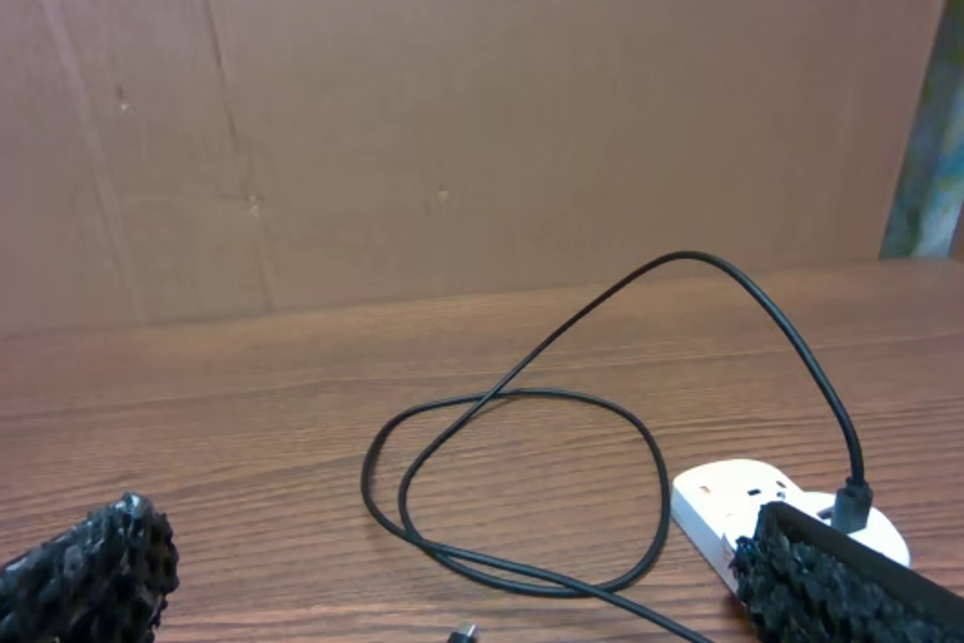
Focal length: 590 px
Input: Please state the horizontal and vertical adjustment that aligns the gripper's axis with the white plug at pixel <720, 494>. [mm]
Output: 135 mm to the right and 149 mm down
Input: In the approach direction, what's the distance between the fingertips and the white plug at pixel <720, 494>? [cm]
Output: 17.6 cm
